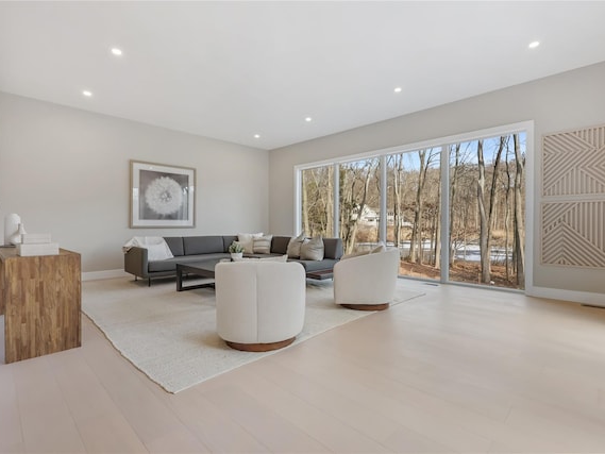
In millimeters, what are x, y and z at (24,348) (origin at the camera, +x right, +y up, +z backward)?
(-1996, -873, -2246)

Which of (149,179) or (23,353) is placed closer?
(23,353)

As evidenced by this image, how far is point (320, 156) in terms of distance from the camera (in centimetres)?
686

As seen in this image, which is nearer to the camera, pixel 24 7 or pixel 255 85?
pixel 24 7

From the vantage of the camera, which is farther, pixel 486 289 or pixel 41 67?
pixel 486 289

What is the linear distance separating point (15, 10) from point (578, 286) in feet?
22.1

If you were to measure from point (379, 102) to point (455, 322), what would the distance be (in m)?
3.48

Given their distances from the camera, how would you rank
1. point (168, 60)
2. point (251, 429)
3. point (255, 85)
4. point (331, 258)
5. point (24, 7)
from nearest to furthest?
point (251, 429)
point (24, 7)
point (168, 60)
point (255, 85)
point (331, 258)

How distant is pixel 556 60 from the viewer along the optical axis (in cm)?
361

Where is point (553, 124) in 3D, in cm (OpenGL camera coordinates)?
(333, 135, -399)

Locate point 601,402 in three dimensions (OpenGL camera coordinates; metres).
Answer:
(1.68, -0.98, -1.68)

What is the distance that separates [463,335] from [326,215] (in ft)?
14.6

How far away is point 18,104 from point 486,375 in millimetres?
6646

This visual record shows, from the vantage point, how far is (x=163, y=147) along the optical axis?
20.0 feet

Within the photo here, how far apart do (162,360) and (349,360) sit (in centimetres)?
133

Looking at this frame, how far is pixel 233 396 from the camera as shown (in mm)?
1761

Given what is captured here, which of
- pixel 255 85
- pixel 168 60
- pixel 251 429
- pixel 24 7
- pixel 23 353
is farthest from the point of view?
pixel 255 85

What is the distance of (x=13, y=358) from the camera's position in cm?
220

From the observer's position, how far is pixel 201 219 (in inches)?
264

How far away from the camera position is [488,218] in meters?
4.62

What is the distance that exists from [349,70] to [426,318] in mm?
3100

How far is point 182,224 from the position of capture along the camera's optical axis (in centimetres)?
636

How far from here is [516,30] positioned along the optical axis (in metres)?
3.04
